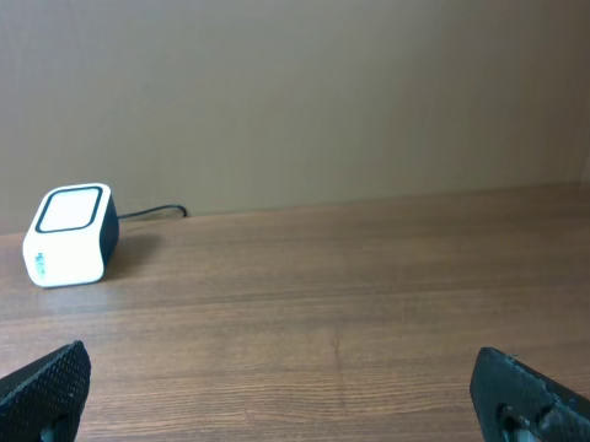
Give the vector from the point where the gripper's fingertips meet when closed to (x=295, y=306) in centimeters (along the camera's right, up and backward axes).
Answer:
(0.4, -5.4, -31.8)

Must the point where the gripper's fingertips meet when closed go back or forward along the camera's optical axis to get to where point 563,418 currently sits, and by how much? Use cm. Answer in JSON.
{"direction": "back", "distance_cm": 2.8}

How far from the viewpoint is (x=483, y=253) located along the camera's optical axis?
48.2 cm

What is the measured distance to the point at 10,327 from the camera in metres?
0.41

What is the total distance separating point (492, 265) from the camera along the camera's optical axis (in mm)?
460

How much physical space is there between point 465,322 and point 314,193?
319 millimetres

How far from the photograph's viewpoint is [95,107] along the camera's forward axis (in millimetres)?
552

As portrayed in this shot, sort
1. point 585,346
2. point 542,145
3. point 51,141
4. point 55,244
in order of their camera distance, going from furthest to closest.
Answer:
1. point 542,145
2. point 51,141
3. point 55,244
4. point 585,346

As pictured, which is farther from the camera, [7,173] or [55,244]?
[7,173]

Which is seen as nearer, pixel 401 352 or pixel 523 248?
pixel 401 352

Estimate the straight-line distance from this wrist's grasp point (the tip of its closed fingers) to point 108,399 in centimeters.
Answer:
28.8

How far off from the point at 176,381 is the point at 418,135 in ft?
1.56

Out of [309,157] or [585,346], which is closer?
[585,346]

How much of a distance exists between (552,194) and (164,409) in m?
0.62

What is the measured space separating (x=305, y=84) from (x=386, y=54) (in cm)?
11.7

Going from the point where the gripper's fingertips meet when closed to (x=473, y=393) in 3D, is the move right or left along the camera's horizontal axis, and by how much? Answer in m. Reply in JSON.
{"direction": "right", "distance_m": 0.046}

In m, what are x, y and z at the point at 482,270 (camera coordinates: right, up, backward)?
(0.209, -0.055, -0.451)

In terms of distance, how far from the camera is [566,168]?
0.65 meters

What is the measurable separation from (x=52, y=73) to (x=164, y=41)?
0.16 meters

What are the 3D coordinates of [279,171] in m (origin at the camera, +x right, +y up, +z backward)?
(-0.024, 0.077, -0.614)

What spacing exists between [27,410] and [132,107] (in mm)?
554

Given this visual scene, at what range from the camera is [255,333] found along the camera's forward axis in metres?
0.38

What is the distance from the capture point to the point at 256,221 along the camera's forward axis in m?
0.60

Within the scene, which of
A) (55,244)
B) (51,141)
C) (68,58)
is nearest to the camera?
(55,244)

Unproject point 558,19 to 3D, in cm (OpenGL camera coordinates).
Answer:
(35.7, 27.4, -54.7)

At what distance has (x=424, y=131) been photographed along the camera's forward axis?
60.3 cm

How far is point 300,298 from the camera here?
16.67 inches
